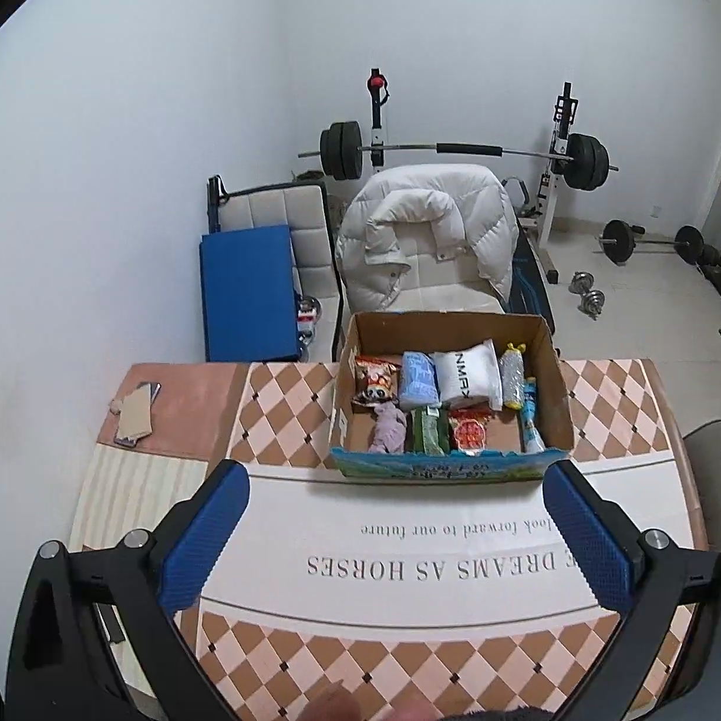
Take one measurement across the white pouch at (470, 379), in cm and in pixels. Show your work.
Real size ≈ 10.4 cm
Opposite edges: (438, 385), (499, 374)
Size in pixels = sqrt((499 - 438)^2 + (385 - 374)^2) = 62 px
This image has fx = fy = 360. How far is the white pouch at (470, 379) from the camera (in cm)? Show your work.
Depth = focal length * real size / size in pixels = 360 * 10.4 / 62 = 60.4 cm
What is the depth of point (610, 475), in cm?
50.8
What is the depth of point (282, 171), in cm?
160.0
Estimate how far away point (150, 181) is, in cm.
68.5
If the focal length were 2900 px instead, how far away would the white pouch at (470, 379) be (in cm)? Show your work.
Depth = focal length * real size / size in pixels = 2900 * 10.4 / 62 = 486.5 cm
